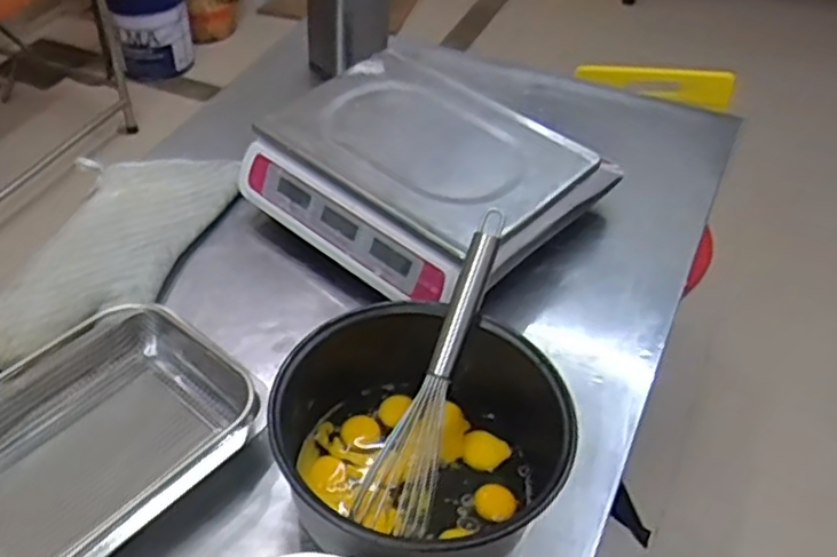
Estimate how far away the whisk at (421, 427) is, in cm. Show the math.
Edge pixels: (498, 211), (384, 534)
Physical span ≈ 30.1 cm
Apparent span = √((498 - 384)² + (534 - 211)²) = 343 px
Focal length ≈ 760 px
Distance from the camera = focal length × physical span / apparent span = 760 × 30.1 / 343 = 66.7 cm
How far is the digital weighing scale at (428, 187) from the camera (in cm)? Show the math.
Edge pixels: (239, 182), (621, 173)
Physical span ≈ 45.6 cm
Apparent span = √((621 - 239)² + (182 - 173)²) = 382 px
Distance from the camera = focal length × physical span / apparent span = 760 × 45.6 / 382 = 90.7 cm
